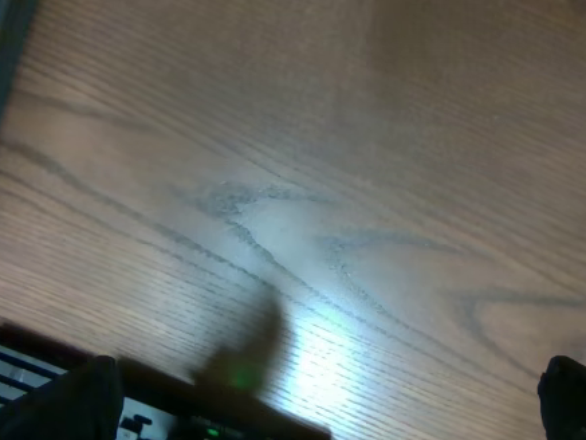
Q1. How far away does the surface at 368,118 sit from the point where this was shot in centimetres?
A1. 31.4

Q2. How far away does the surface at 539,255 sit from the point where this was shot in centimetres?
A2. 31.8

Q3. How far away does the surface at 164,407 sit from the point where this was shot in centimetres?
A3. 36.1

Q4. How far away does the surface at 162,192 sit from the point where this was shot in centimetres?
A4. 34.6

